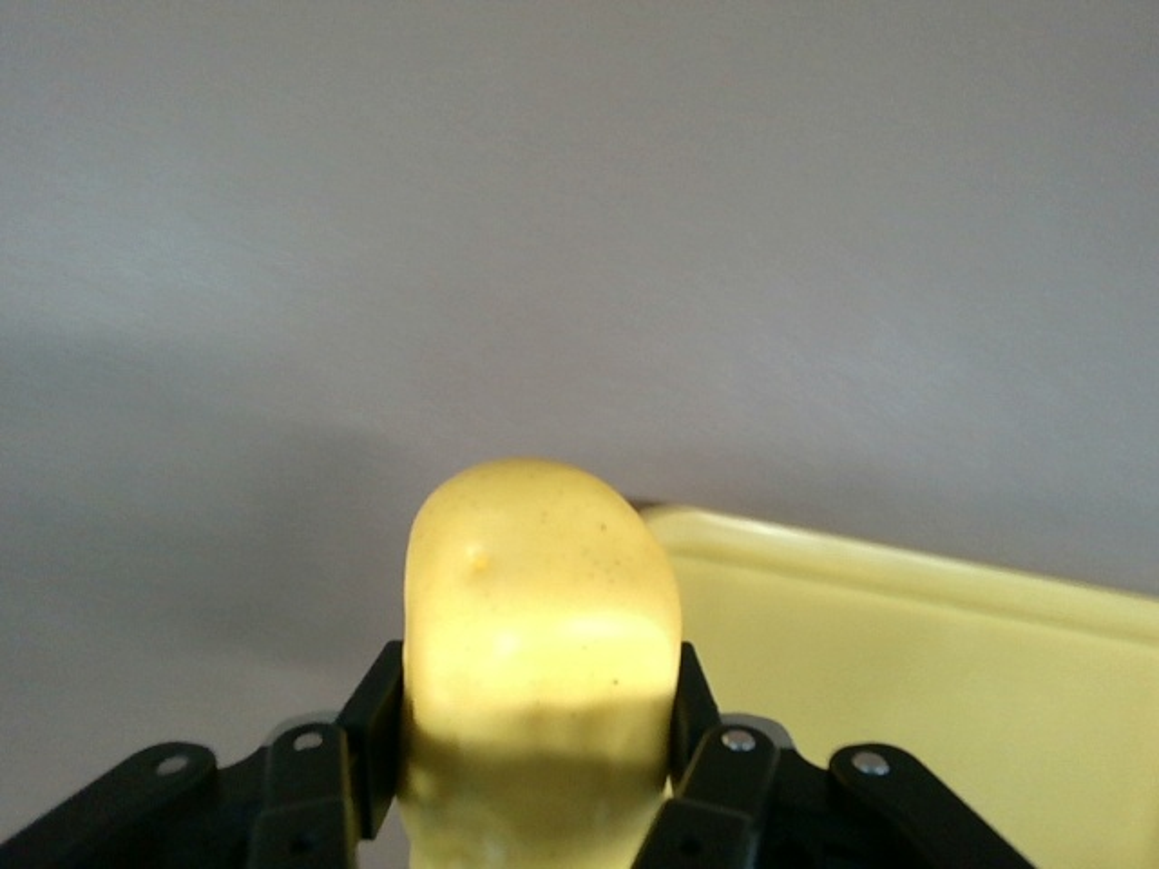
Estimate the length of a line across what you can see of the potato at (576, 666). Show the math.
True size ≈ 5.1 cm
Edges: (402, 661), (679, 669)
Apparent size = √((679 - 402)² + (669 - 661)²) = 277 px
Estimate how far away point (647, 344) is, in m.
0.285
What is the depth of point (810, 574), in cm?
29.9
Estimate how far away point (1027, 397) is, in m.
0.304
